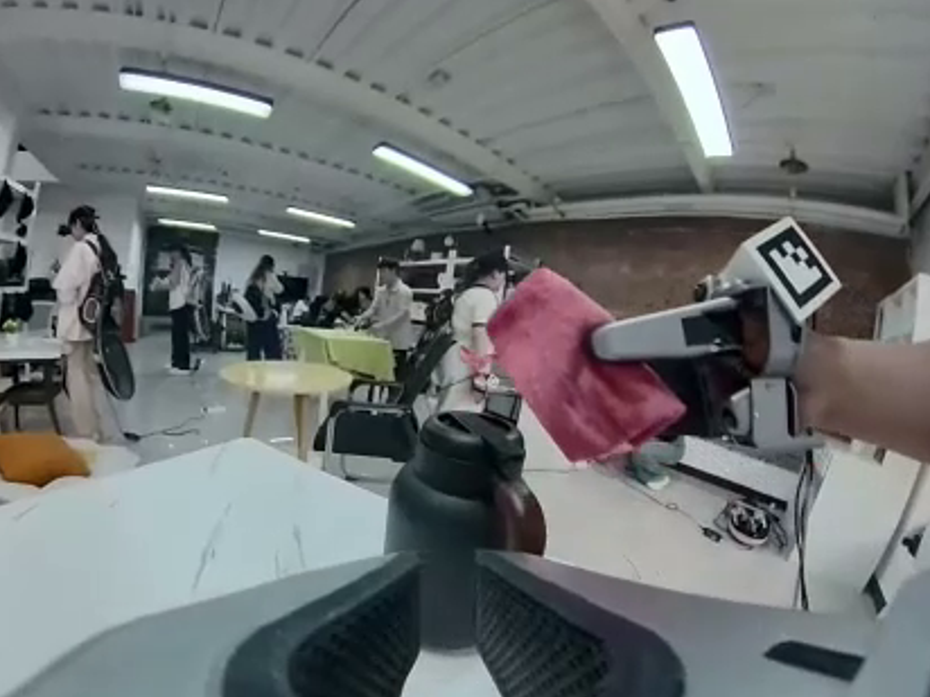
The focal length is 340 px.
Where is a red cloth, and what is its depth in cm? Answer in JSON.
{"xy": [594, 409], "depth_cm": 23.5}
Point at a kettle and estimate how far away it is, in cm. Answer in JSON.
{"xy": [459, 499], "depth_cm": 26.0}
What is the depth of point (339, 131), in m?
3.045
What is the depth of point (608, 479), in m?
2.633
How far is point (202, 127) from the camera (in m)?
2.766
